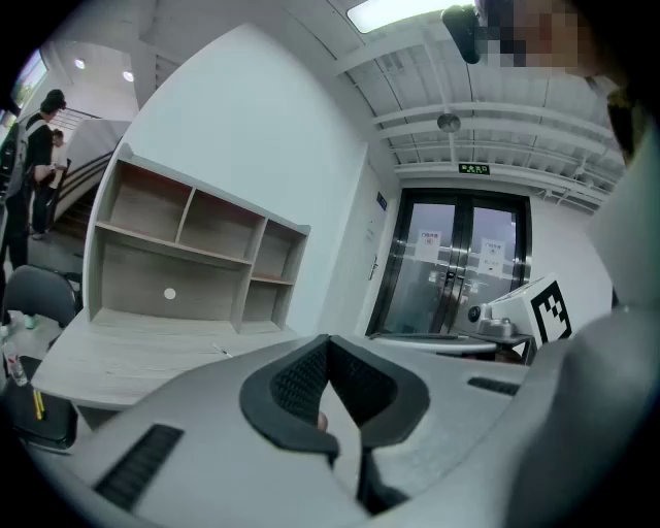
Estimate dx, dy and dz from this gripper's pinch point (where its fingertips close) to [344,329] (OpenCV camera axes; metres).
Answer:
(0.171, 0.743, 1.627)

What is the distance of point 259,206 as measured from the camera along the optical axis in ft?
2.336

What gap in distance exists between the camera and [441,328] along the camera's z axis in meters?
1.745

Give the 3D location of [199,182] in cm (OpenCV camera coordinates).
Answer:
(-52.5, -32.3, 47.7)

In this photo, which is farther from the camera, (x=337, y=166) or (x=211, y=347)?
(x=337, y=166)

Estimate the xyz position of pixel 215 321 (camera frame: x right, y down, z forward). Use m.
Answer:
(-0.572, 0.297, 0.646)

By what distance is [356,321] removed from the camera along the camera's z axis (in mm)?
1938

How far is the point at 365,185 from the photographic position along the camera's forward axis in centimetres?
147.0

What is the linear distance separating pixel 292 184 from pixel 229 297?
28.15 inches

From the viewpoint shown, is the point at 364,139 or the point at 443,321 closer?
the point at 364,139

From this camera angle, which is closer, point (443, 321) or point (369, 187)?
point (369, 187)

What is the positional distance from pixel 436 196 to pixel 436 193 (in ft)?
0.186

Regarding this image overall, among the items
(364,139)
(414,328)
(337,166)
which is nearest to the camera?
(337,166)

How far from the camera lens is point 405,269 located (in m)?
2.189

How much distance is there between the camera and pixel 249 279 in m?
0.632

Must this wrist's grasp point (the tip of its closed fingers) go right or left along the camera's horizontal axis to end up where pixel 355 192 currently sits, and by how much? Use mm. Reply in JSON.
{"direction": "right", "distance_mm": 212}

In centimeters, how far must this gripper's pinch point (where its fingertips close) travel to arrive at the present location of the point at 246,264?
67.9

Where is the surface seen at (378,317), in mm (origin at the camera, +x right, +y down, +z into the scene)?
(752, 845, 2241)

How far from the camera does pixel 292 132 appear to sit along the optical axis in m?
0.746

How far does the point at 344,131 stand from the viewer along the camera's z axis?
41.65 inches

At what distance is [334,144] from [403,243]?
5.831 ft

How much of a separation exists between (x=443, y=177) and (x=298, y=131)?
7.345 ft

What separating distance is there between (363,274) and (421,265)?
3.246 feet

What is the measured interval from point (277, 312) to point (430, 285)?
6.718ft

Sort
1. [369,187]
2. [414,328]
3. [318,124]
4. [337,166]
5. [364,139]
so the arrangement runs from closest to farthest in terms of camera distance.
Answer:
[318,124] < [337,166] < [364,139] < [369,187] < [414,328]

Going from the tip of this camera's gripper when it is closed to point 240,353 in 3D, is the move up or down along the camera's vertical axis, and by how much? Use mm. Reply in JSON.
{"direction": "down", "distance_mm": 300}

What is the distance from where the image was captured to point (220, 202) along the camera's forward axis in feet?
1.776
